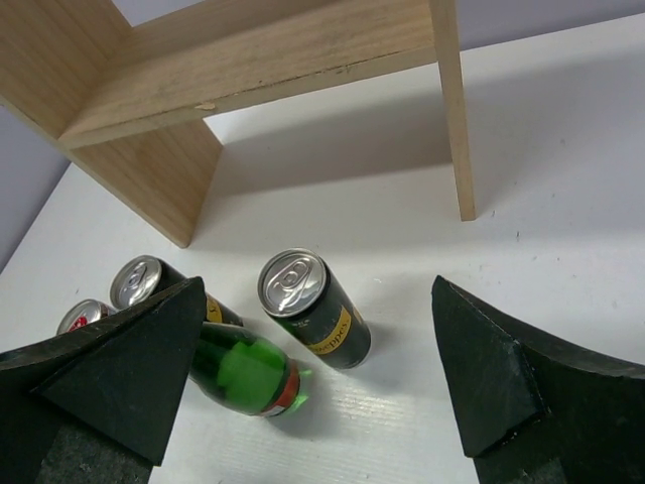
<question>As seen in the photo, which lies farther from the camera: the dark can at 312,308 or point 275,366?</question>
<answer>Point 275,366</answer>
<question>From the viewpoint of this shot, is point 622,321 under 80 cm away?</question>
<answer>Yes</answer>
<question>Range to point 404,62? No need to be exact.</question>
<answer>About 28 cm</answer>
